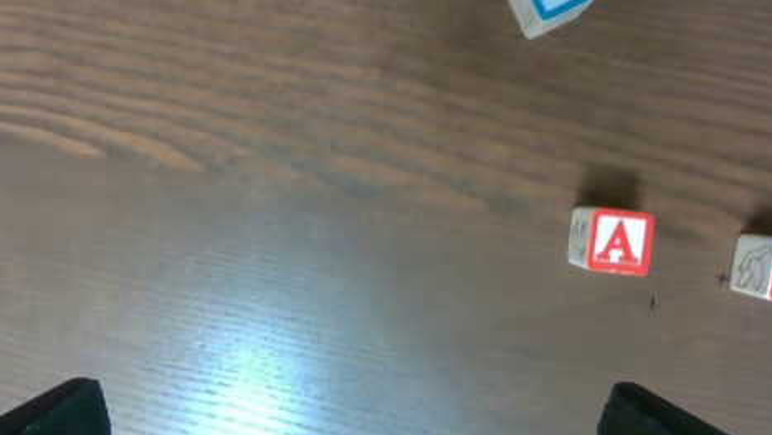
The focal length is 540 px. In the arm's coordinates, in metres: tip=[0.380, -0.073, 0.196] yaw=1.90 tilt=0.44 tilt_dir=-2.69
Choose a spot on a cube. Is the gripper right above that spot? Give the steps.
Cube: at (610, 240)
Spot straight below the gripper: (367, 274)
Error right in the picture: about 0.118 m
Error up in the picture: about 0.022 m
Picture right, in the arm's axes = (cos(yaw), sin(yaw)) = (cos(1.90), sin(1.90)) = (-0.323, 0.946)
Picture up, in the arm's axes = (-sin(yaw), cos(yaw)) = (-0.946, -0.323)
Move = error right * picture right + error up * picture up = 0.118 * (-0.323, 0.946) + 0.022 * (-0.946, -0.323) = (-0.059, 0.105) m
New position = tip + move = (0.380, -0.073) + (-0.059, 0.105) = (0.321, 0.032) m
Distance to move = sqrt((-0.059)^2 + 0.105^2) = 0.120 m
Lined up (within 0.02 m)? 0.120 >= 0.02, so no
